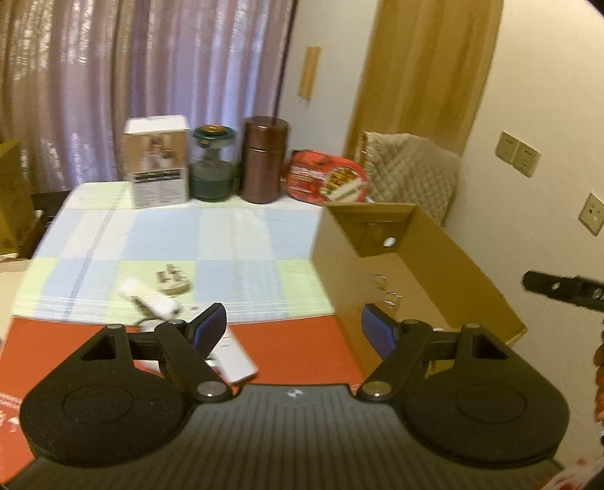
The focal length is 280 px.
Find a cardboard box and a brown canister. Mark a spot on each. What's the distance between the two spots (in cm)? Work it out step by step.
Cardboard box: pixel (443, 290), depth: about 48.1 cm
Brown canister: pixel (265, 140), depth: about 60.1 cm
Gap in the image plane: about 47.2 cm
Depth gap = 60.1 - 48.1 = 12.0 cm
Distance = sqrt(gap in the image plane^2 + depth gap^2) = sqrt(47.2^2 + 12.0^2) = 48.7 cm
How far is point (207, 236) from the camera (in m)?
0.559
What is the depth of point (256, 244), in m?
0.567
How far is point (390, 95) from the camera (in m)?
0.708
